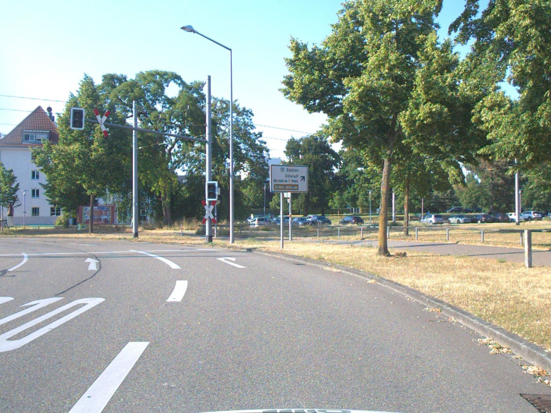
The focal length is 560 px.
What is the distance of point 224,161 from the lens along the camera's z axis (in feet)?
185

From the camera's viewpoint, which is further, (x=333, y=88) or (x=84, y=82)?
(x=84, y=82)

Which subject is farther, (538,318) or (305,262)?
(305,262)

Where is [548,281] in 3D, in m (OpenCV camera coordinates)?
(5.69, 1.49, 11.57)

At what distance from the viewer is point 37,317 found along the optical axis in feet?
27.2

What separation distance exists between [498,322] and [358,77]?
11.3m

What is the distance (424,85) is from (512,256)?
6040 millimetres

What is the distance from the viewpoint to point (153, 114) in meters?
45.0

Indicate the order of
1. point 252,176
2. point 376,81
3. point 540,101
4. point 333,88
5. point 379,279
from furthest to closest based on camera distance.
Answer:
point 252,176 → point 333,88 → point 376,81 → point 379,279 → point 540,101

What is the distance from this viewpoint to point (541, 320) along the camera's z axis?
7.28m

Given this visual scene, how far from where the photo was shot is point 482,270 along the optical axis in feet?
46.5

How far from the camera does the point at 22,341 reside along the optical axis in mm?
6753

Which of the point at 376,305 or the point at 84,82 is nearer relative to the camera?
the point at 376,305

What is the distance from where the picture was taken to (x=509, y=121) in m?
10.8

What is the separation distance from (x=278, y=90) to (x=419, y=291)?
1047cm

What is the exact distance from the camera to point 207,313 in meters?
8.58

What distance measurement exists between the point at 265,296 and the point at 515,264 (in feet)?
26.4

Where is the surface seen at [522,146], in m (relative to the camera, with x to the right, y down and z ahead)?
(4.78, -1.11, 10.73)

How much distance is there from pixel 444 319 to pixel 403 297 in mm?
2205

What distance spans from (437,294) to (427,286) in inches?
41.7

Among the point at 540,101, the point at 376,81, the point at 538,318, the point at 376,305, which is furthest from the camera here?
the point at 376,81

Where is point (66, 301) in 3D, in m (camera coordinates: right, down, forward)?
(-3.67, 1.58, 9.77)

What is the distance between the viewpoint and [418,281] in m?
11.4
